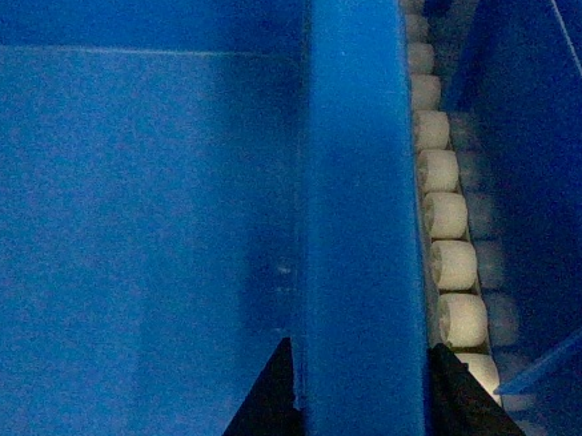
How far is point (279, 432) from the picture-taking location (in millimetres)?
71

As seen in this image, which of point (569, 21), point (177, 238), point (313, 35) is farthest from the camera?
point (177, 238)

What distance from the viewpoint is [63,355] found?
8.78 inches

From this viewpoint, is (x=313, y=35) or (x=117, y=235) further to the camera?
(x=117, y=235)

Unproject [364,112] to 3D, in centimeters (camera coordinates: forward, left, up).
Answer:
(8.3, -1.1, 1.6)

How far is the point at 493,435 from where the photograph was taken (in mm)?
71

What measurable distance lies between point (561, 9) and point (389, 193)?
166 millimetres

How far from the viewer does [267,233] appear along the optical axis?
0.25 metres

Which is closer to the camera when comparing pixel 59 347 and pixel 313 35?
pixel 313 35

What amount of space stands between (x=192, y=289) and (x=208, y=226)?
0.03m

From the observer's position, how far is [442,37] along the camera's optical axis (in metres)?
0.36

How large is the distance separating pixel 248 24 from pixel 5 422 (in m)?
0.21

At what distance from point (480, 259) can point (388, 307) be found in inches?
10.11

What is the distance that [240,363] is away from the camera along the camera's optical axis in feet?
0.72

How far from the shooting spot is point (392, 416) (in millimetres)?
71

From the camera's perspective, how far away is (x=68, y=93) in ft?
0.90

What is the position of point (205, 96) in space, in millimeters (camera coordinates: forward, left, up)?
(268, 42, 61)
